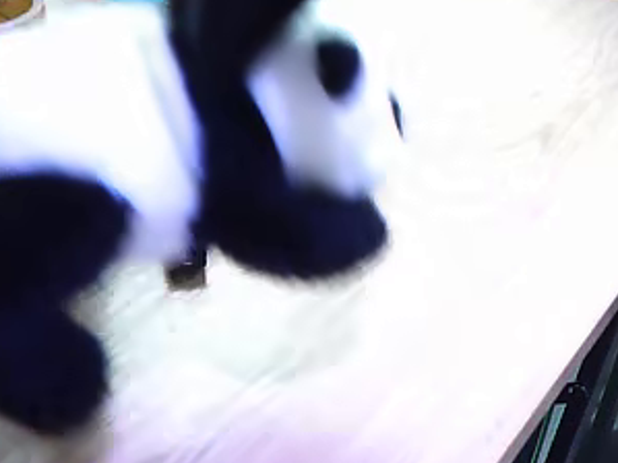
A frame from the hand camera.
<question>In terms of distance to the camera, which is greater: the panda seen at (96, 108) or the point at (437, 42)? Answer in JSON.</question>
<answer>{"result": "point at (437, 42)"}</answer>
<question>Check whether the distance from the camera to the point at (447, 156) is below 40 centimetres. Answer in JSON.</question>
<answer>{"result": false}</answer>
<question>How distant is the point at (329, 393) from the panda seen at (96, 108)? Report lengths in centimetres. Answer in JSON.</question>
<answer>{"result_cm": 14}</answer>
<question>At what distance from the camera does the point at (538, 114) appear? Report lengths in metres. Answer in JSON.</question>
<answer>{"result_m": 0.57}</answer>
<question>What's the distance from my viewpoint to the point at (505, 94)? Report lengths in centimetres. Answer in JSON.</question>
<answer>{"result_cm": 59}</answer>
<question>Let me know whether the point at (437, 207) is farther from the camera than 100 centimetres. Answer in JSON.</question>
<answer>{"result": false}</answer>
